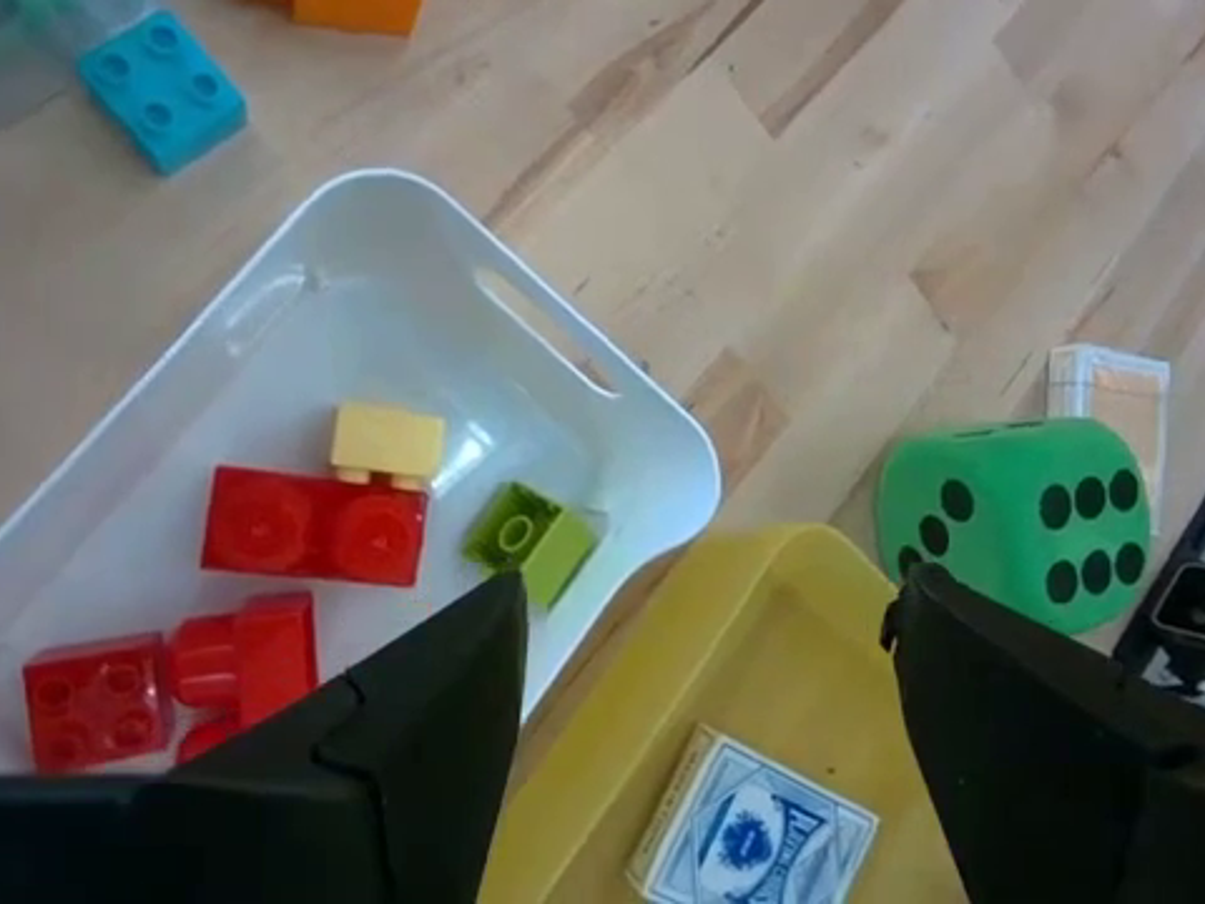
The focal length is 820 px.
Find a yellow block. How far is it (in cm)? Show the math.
Position in the image: (385, 438)
Edge pixels: (332, 439), (442, 446)
Size in the image = sqrt((442 - 332)^2 + (446 - 439)^2) = 110 px
True size ≈ 3.2 cm
Distance = focal length * true size / size in the image = 820 * 3.2 / 110 = 23.9 cm
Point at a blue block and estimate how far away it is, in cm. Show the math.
Position in the image: (151, 74)
Edge pixels: (121, 126), (207, 53)
Size in the image = sqrt((207 - 121)^2 + (126 - 53)^2) = 113 px
True size ≈ 3.3 cm
Distance = focal length * true size / size in the image = 820 * 3.3 / 113 = 23.9 cm
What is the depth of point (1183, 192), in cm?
44.7
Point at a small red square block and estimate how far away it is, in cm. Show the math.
Position in the image: (294, 526)
Edge pixels: (205, 516), (423, 540)
Size in the image = sqrt((423 - 205)^2 + (540 - 516)^2) = 219 px
True size ≈ 6.1 cm
Distance = focal length * true size / size in the image = 820 * 6.1 / 219 = 22.8 cm
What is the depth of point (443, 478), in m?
0.28
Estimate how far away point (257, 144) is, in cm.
26.3
